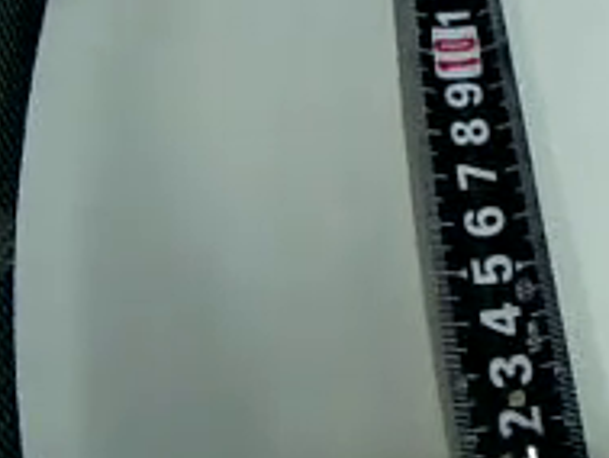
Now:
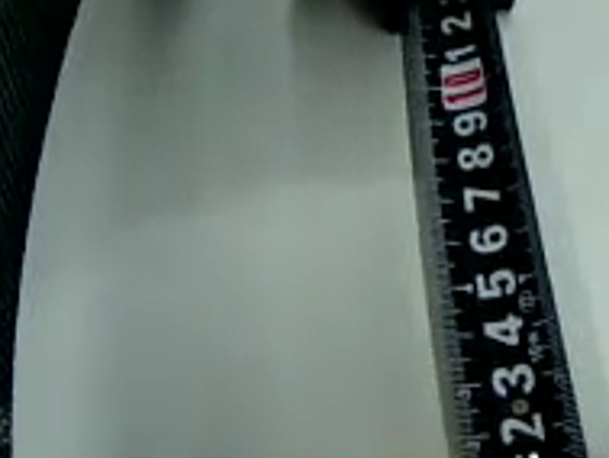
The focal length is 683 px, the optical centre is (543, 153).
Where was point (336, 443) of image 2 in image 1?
out of view
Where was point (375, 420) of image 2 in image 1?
out of view
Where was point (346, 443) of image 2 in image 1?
out of view
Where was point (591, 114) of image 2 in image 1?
out of view
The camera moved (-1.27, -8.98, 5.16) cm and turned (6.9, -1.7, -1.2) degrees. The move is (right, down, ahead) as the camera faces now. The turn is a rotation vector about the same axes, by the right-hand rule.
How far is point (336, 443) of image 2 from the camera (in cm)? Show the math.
In image 1: out of view, so can't triangulate
Depth by eye ≈ 13.3 cm
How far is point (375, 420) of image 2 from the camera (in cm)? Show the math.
In image 1: out of view, so can't triangulate
Depth by eye ≈ 13.5 cm
